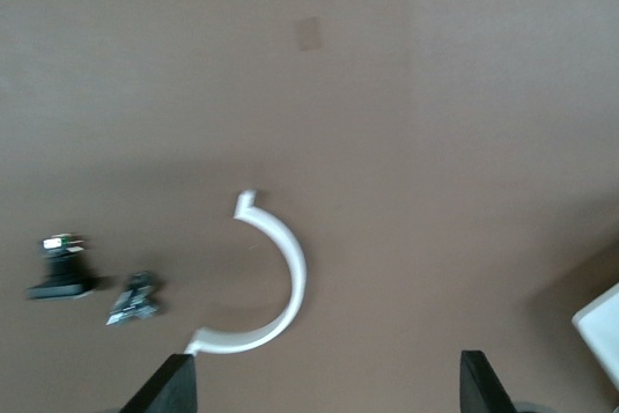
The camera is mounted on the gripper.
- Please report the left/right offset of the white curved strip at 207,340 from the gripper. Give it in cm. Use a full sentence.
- To line the gripper up with the white curved strip at 207,340, it needs to move 15.6 centimeters to the left.
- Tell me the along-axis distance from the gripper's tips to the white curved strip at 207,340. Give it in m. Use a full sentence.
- The approach-axis offset between the TCP and the white curved strip at 207,340 is 0.314 meters.
